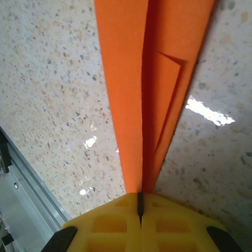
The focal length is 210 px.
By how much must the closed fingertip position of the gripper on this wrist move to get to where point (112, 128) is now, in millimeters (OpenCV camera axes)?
(-13, -34, 8)

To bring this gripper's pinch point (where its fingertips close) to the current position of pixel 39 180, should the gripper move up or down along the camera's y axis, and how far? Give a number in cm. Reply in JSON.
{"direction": "down", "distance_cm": 2.4}

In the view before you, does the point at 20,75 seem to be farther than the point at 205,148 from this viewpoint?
Yes

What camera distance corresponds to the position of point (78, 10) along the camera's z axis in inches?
3.66

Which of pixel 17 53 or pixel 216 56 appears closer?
pixel 216 56

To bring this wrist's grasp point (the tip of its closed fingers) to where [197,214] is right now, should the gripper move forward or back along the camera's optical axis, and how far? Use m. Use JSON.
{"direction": "back", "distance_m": 0.024}

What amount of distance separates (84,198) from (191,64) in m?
0.127

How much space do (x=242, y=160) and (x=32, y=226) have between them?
37.3 centimetres

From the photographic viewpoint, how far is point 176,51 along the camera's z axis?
0.200 feet

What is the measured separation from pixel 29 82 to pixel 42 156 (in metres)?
0.069

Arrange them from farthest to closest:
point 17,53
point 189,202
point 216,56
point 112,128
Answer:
point 17,53 > point 112,128 > point 189,202 > point 216,56

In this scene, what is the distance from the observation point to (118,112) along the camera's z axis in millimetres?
86

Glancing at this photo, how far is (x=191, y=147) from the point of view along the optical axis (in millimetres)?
70

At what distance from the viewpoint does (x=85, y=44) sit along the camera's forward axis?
0.317 feet

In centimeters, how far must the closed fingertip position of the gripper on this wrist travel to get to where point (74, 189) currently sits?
8.3

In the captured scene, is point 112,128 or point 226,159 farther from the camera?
point 112,128

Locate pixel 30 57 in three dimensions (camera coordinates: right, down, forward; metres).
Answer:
(-0.066, -0.048, 0.146)

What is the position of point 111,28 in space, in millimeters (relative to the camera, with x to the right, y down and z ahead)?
(-5, -36, 76)

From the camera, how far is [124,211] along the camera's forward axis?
2.84 inches

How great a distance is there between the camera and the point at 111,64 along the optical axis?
0.268 ft

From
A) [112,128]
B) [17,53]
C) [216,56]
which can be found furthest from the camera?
[17,53]

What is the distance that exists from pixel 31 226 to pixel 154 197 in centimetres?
33.5

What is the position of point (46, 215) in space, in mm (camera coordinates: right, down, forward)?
(-93, 106, 245)

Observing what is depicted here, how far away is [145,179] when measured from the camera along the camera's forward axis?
87 millimetres

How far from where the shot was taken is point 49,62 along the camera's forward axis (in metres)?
0.127

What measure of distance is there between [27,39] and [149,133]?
116 millimetres

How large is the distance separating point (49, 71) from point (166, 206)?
107 millimetres
